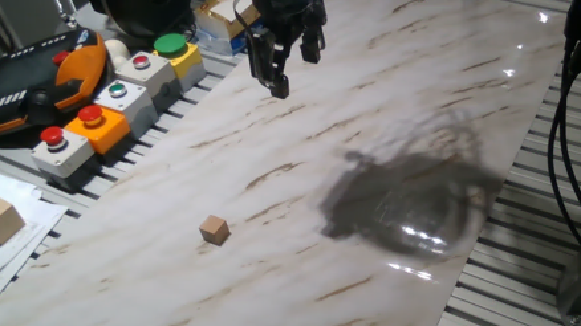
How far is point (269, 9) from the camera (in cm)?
73.2
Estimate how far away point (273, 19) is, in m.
0.740
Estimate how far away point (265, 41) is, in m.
0.735
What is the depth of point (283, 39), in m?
0.770
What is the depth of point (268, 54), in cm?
74.9
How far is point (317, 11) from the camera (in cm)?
82.6
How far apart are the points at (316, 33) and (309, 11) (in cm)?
3.1
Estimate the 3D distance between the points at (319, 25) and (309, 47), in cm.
3.2
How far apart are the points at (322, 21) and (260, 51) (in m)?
0.138
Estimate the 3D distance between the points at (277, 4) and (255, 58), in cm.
7.2
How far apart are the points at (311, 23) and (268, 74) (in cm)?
10.1
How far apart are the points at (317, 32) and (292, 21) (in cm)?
6.7
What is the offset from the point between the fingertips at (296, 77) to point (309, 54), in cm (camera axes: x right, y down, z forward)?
1.6, -3.6, 1.9
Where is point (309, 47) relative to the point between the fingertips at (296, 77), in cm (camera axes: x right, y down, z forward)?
1.8, -4.4, 0.8
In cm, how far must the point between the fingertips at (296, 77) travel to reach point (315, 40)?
5.7
